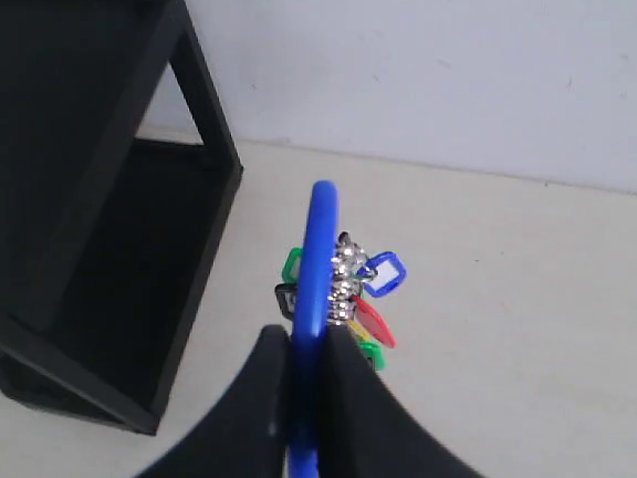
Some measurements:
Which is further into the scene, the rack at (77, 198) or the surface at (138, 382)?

the surface at (138, 382)

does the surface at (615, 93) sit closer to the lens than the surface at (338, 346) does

nope

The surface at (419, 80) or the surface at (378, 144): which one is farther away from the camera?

the surface at (378, 144)

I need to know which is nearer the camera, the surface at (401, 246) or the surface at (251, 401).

the surface at (251, 401)

